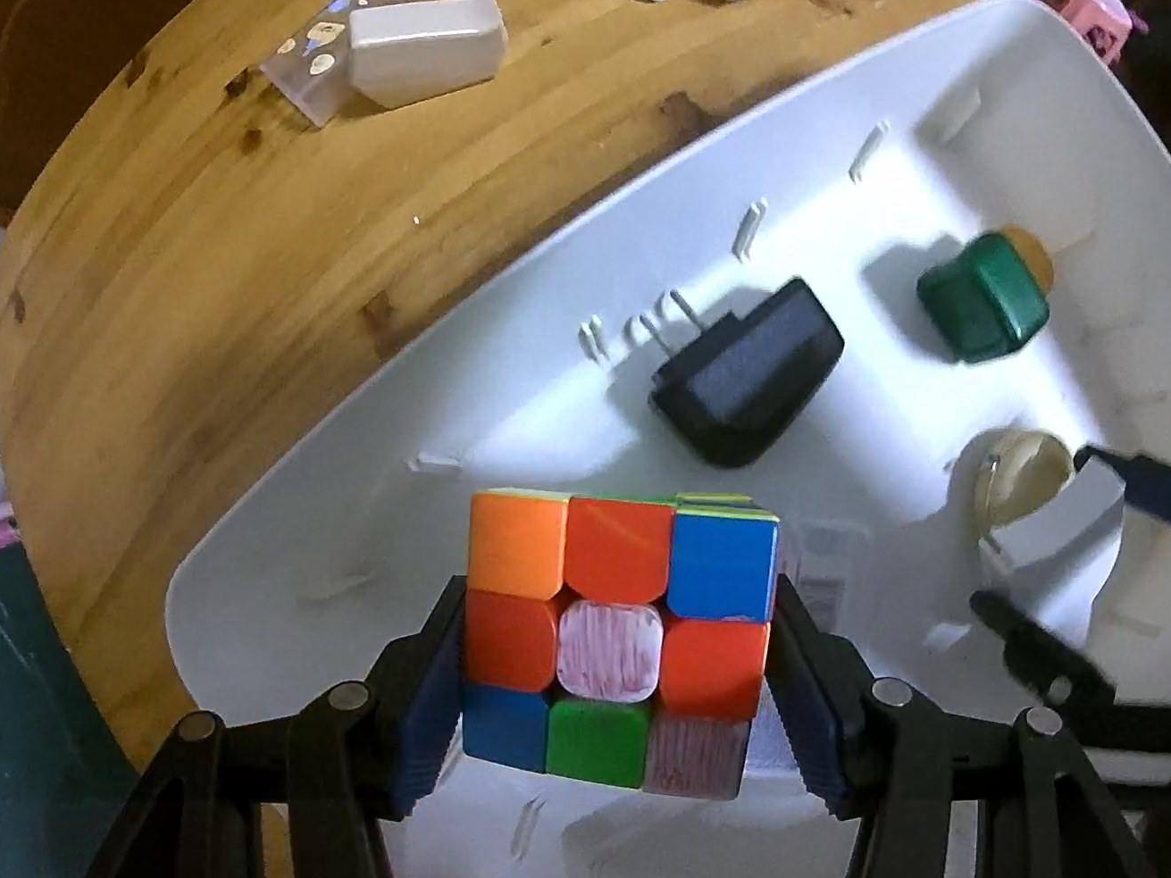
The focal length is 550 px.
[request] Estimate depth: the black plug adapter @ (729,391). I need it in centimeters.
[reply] About 15.1 cm
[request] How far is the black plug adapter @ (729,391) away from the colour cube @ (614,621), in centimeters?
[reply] About 8.2 cm
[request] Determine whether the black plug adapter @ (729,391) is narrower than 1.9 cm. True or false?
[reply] False
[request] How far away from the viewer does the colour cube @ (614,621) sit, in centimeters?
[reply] About 8.9 cm
